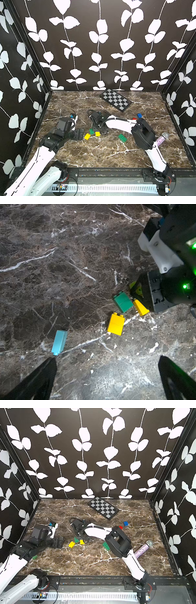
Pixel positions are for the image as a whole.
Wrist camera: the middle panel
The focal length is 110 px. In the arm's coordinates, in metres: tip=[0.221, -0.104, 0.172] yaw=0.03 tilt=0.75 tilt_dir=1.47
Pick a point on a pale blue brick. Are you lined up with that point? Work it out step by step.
Pale blue brick: at (59, 342)
Going straight down, the gripper lands at: (97, 343)
Gap right in the picture ≈ -0.075 m
Gap up in the picture ≈ 0.005 m
Picture right, in the arm's axes = (cos(yaw), sin(yaw)) = (cos(0.03), sin(0.03)) = (1.000, 0.030)
Picture up, in the arm's axes = (-sin(yaw), cos(yaw)) = (-0.030, 1.000)
Move = gap right × picture right + gap up × picture up = -0.075 × (1.000, 0.030) + 0.005 × (-0.030, 1.000) = (-0.075, 0.003) m
New position = tip + move = (0.221, -0.104) + (-0.075, 0.003) = (0.146, -0.101) m
Distance to move = √((-0.075)² + 0.003²) = 0.075 m
Lined up (within 0.02 m)? 0.075 ≥ 0.02, so no
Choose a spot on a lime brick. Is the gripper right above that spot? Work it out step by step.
Lime brick: at (137, 288)
Going straight down, the gripper lands at: (97, 343)
Gap right in the picture ≈ 0.087 m
Gap up in the picture ≈ 0.111 m
Picture right, in the arm's axes = (cos(yaw), sin(yaw)) = (cos(0.03), sin(0.03)) = (1.000, 0.030)
Picture up, in the arm's axes = (-sin(yaw), cos(yaw)) = (-0.030, 1.000)
Move = gap right × picture right + gap up × picture up = 0.087 × (1.000, 0.030) + 0.111 × (-0.030, 1.000) = (0.084, 0.114) m
New position = tip + move = (0.221, -0.104) + (0.084, 0.114) = (0.305, 0.010) m
Distance to move = √(0.084² + 0.114²) = 0.142 m
Lined up (within 0.02 m)? 0.142 ≥ 0.02, so no
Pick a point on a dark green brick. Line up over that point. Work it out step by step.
Dark green brick: at (121, 300)
Going straight down, the gripper lands at: (97, 343)
Gap right in the picture ≈ 0.056 m
Gap up in the picture ≈ 0.091 m
Picture right, in the arm's axes = (cos(yaw), sin(yaw)) = (cos(0.03), sin(0.03)) = (1.000, 0.030)
Picture up, in the arm's axes = (-sin(yaw), cos(yaw)) = (-0.030, 1.000)
Move = gap right × picture right + gap up × picture up = 0.056 × (1.000, 0.030) + 0.091 × (-0.030, 1.000) = (0.053, 0.093) m
New position = tip + move = (0.221, -0.104) + (0.053, 0.093) = (0.274, -0.011) m
Distance to move = √(0.053² + 0.093²) = 0.107 m
Lined up already (within 0.02 m)? 0.107 ≥ 0.02, so no
